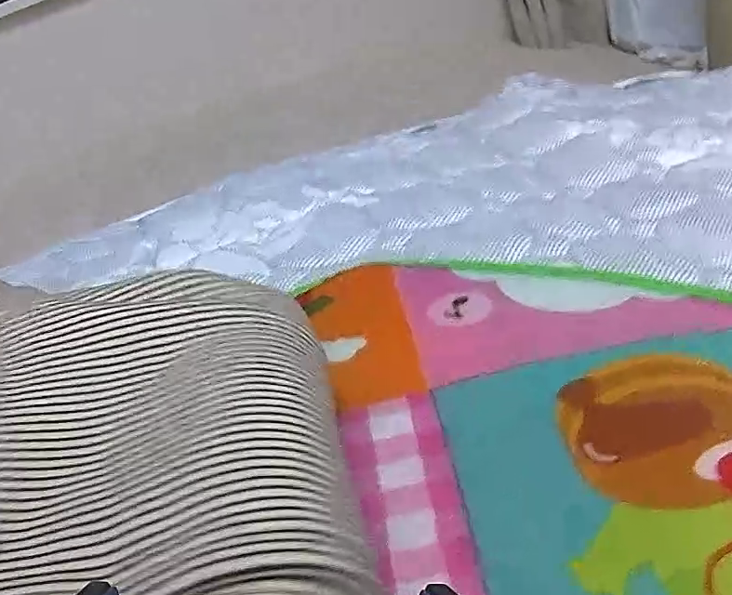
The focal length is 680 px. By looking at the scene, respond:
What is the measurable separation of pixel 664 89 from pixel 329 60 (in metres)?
0.912

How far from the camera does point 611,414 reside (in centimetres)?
24.7

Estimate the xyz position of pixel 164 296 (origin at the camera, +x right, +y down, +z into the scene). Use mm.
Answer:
(-72, -2, 244)

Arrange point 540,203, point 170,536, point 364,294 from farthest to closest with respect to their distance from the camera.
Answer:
point 540,203 > point 364,294 > point 170,536

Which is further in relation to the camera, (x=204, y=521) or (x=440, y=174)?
(x=440, y=174)

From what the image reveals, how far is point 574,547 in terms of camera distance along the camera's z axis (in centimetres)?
20.1

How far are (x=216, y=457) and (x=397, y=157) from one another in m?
0.398

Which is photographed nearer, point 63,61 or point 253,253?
point 253,253

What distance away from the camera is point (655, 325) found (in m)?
0.290

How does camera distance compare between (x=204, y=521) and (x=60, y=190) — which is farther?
(x=60, y=190)

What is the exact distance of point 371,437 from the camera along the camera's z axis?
0.261 metres

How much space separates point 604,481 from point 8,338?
0.217 m

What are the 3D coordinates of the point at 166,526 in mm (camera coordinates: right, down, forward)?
(-50, 57, 164)

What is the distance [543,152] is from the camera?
0.502 meters

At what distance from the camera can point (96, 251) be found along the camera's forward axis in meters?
0.503

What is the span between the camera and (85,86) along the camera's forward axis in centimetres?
124.1

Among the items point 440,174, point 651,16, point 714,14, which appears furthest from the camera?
point 651,16

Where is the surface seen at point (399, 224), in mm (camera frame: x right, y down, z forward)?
(21, -46, 434)

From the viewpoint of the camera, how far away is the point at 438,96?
3.832 feet

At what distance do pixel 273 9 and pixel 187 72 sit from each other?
218 mm

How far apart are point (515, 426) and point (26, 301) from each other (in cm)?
19.1

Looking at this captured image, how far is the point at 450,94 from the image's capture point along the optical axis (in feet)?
3.824

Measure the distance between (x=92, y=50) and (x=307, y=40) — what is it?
429 mm
